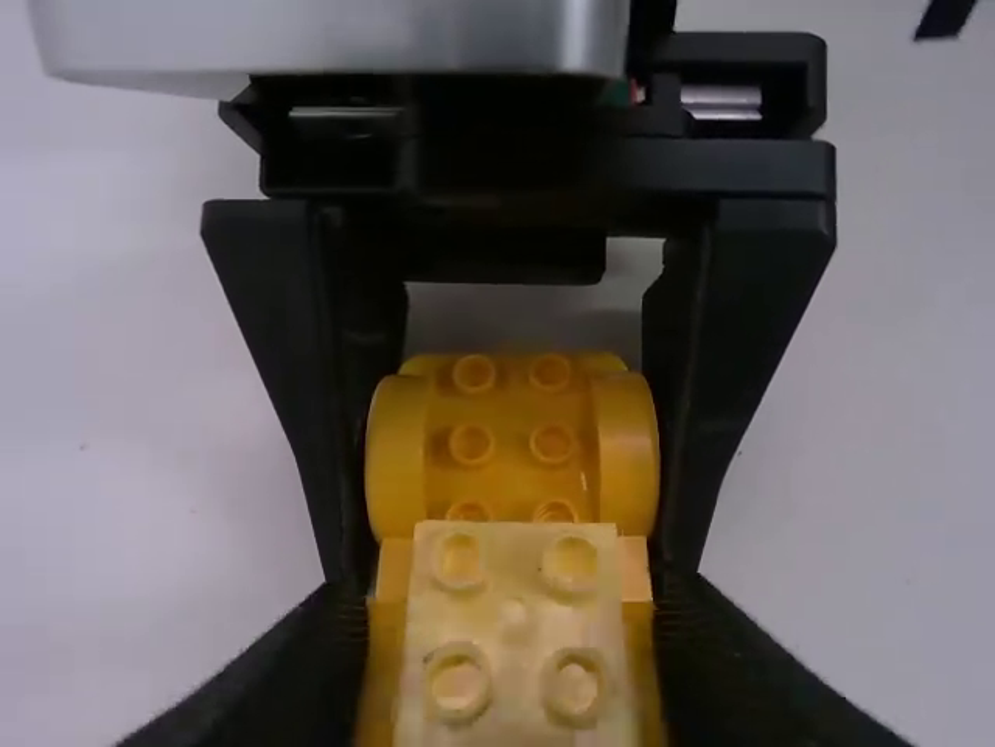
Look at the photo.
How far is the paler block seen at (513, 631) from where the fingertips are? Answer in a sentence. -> It measures 6 millimetres.
